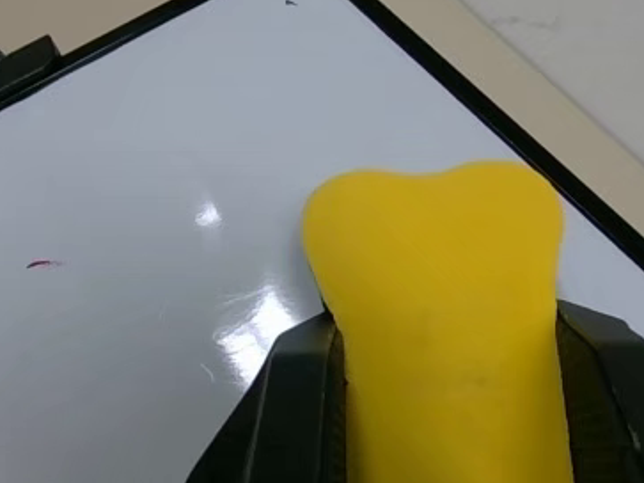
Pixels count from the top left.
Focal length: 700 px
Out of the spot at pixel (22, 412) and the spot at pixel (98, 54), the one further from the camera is the spot at pixel (98, 54).
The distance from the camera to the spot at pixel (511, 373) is 0.09 m.
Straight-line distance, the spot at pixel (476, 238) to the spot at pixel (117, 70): 0.07 m.
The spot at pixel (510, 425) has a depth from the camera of 0.09 m.
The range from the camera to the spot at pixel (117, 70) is 0.13 m.
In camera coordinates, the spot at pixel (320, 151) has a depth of 0.12 m.
